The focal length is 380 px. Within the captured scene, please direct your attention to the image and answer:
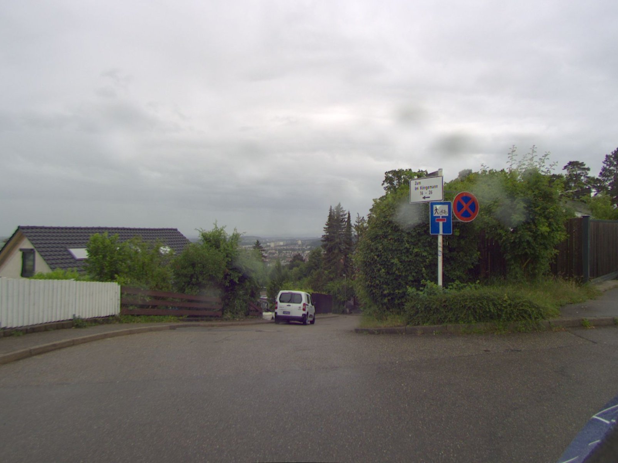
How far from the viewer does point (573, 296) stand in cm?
745

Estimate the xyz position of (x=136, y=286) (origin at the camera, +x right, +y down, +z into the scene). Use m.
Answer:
(-5.30, 1.62, 11.64)

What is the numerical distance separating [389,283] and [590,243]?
4659 millimetres

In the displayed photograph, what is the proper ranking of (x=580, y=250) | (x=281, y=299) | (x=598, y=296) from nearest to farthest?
1. (x=598, y=296)
2. (x=580, y=250)
3. (x=281, y=299)

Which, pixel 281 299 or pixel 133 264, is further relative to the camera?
pixel 281 299

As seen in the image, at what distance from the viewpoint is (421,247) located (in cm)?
797

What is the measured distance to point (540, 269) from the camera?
7697 millimetres

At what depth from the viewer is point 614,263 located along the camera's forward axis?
403 inches

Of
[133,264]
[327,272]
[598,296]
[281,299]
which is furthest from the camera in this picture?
[327,272]

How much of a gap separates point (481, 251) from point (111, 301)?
9.73 m

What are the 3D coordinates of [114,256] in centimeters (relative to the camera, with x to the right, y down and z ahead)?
(-586, 73, 1137)

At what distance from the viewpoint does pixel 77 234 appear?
21.5 m

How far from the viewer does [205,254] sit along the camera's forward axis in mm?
16260

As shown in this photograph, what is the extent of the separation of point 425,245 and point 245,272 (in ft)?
43.2

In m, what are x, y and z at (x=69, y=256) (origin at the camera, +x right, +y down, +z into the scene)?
(-12.39, 1.24, 19.43)

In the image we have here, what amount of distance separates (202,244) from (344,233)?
50967 millimetres

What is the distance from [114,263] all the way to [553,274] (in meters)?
11.5

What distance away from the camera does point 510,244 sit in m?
7.59

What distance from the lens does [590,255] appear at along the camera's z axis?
27.2 ft

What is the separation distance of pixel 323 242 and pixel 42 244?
51.8m

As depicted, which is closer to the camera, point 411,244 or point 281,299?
point 411,244

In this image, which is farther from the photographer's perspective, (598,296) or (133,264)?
(133,264)

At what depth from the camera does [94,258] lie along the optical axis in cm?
1101
